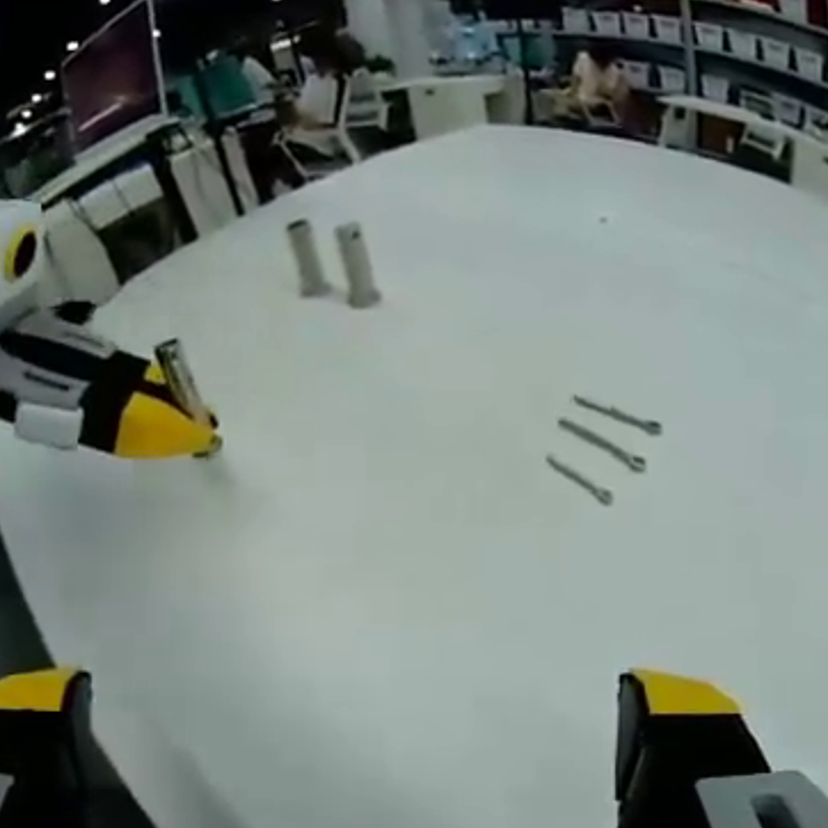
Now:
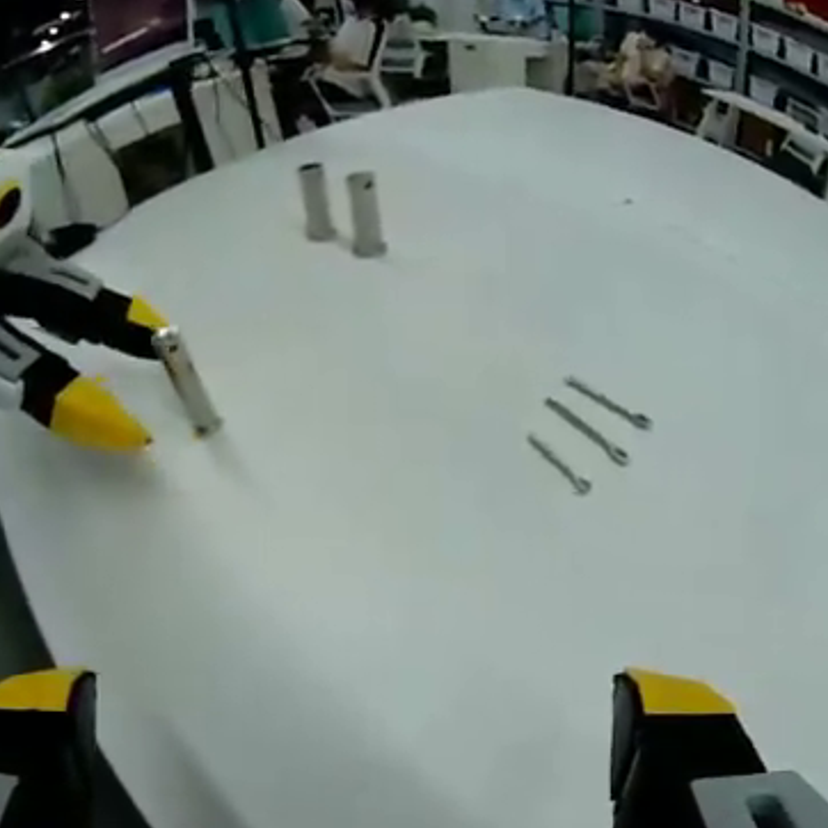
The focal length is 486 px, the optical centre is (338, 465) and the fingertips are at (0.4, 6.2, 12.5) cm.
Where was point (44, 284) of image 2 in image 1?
[59, 345]
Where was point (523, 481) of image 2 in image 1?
[539, 498]
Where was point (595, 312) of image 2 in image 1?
[591, 330]
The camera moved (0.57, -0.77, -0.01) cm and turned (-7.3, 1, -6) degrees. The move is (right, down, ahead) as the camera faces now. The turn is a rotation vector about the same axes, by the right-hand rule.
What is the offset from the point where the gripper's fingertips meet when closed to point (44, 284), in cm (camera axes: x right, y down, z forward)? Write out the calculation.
Match in image 1: (59, 345)
Lens distortion: too large to triangulate
Depth ≈ 21.4 cm
Right of the camera ≈ -15.9 cm
Down from the camera ≈ -9.8 cm
Offset = (right, down, depth) - fingertips = (-15.9, -9.8, 21.4) - (0.4, 6.2, 12.5) = (-16.3, -16.0, 8.9) cm
Between the fingers? no
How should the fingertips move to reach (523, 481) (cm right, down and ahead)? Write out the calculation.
Match in image 1: (539, 498)
Lens distortion: too large to triangulate
Depth ≈ 20.5 cm
Right of the camera ≈ 8.2 cm
Down from the camera ≈ 0.7 cm
Offset = (right, down, depth) - fingertips = (8.2, 0.7, 20.5) - (0.4, 6.2, 12.5) = (7.8, -5.5, 8.0) cm
Between the fingers? no
